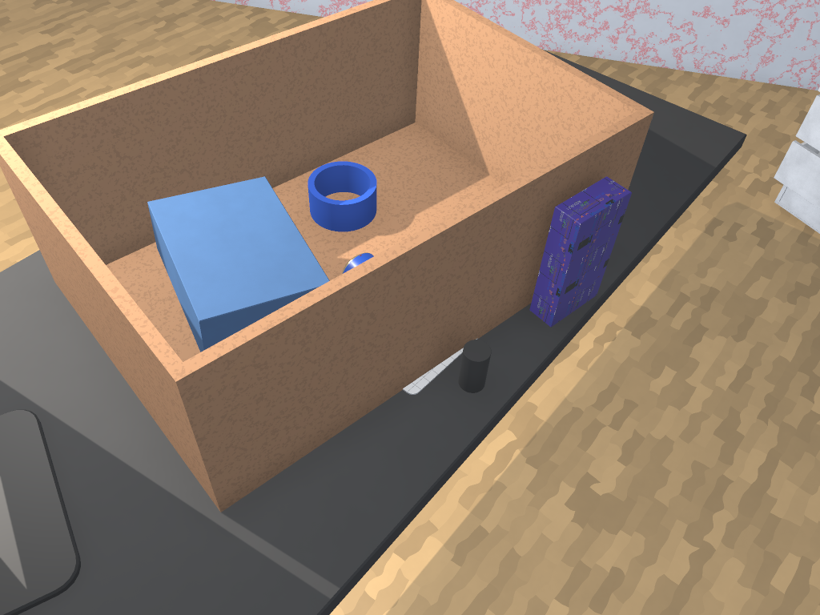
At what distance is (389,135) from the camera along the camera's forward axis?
1.140 m

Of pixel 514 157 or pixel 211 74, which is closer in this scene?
pixel 211 74

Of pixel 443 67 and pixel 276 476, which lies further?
pixel 443 67

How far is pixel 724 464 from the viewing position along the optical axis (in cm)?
177.4

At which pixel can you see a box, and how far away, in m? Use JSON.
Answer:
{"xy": [232, 256], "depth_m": 0.769}

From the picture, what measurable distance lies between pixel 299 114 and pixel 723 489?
1.358 meters

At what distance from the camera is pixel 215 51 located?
9.729 ft

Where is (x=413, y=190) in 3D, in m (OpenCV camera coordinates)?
(0.005, -0.169, 1.052)

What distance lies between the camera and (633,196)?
106.8 cm

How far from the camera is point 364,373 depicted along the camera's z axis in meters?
0.739

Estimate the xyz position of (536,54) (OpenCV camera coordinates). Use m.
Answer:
(0.158, -0.314, 0.900)

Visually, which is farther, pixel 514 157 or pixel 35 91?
pixel 35 91

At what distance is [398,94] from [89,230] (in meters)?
0.490

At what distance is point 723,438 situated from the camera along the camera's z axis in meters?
1.823

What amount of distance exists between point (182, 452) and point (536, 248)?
0.444 meters

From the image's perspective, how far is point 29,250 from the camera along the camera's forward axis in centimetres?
216.6

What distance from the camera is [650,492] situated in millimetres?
1714

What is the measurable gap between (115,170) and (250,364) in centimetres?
39.4
